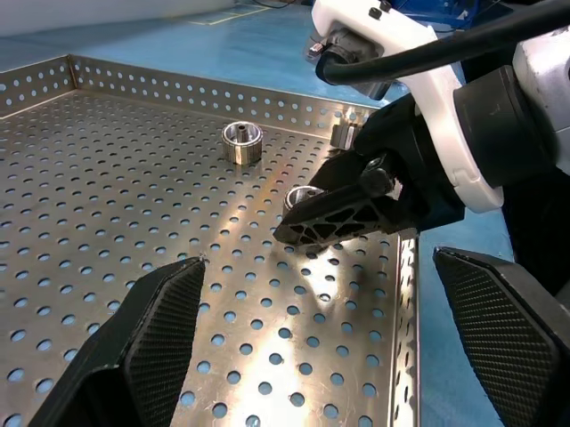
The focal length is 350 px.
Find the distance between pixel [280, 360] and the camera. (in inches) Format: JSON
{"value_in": 6.4}
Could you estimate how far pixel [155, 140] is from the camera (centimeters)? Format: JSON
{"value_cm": 31.3}
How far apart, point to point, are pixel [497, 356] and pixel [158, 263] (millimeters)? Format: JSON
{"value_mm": 173}
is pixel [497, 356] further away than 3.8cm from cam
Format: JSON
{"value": true}
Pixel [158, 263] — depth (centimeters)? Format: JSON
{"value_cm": 20.1}
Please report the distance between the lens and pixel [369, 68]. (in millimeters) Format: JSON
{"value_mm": 111}
